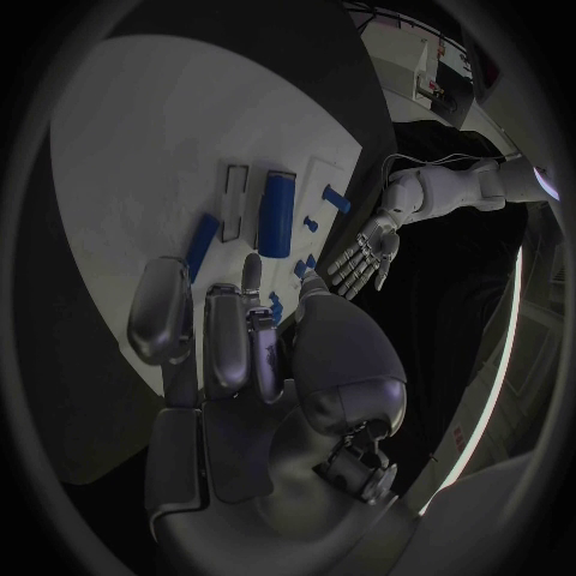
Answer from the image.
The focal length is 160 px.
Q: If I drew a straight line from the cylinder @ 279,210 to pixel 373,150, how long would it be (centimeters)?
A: 34.0
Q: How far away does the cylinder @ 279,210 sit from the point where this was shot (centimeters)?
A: 13.5
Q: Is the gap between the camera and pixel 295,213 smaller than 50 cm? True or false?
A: True.
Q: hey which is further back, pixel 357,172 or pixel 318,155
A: pixel 357,172
